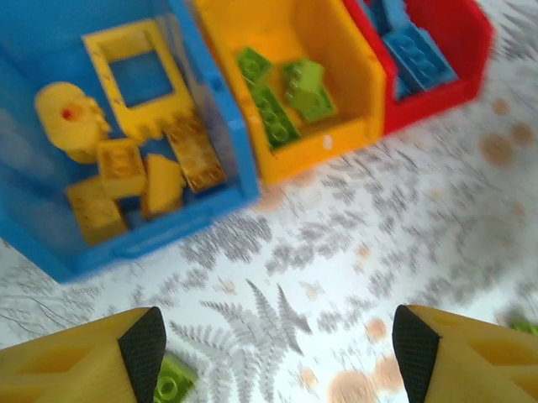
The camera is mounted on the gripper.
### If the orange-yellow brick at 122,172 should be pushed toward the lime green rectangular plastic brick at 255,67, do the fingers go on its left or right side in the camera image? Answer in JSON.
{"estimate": "left"}

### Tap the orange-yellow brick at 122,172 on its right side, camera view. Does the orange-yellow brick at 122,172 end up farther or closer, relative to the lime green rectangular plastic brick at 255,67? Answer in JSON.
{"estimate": "farther"}

